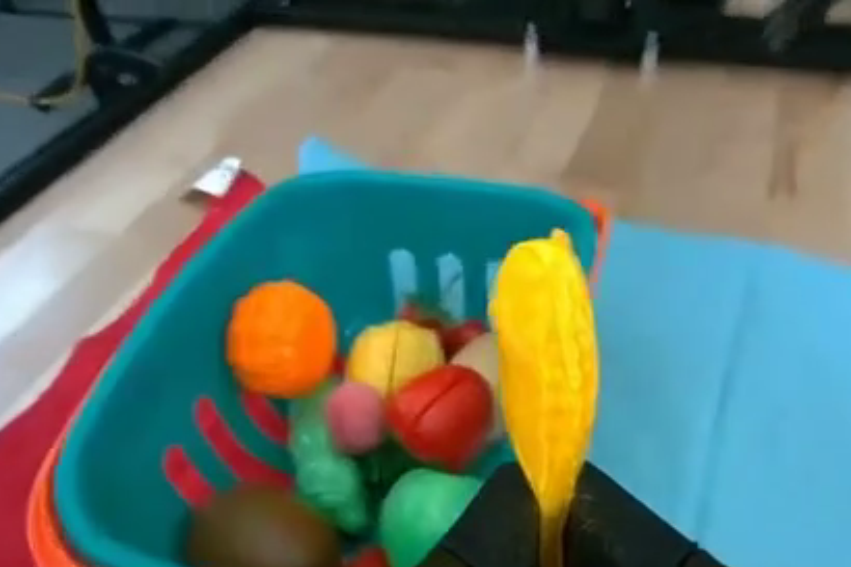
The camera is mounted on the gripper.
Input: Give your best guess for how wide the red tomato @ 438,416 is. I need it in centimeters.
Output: 4.4
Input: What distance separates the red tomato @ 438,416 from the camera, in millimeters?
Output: 274
